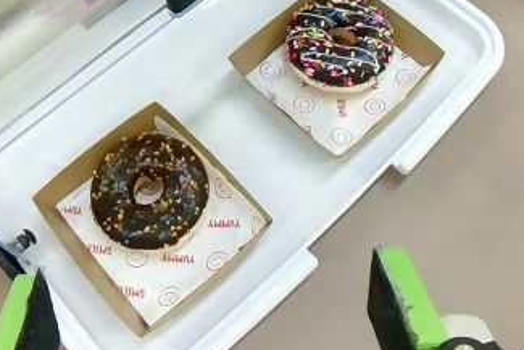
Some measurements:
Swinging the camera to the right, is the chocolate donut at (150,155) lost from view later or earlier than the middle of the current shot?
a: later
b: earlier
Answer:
b: earlier
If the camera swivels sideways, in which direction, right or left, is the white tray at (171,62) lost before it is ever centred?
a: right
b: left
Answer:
a: right
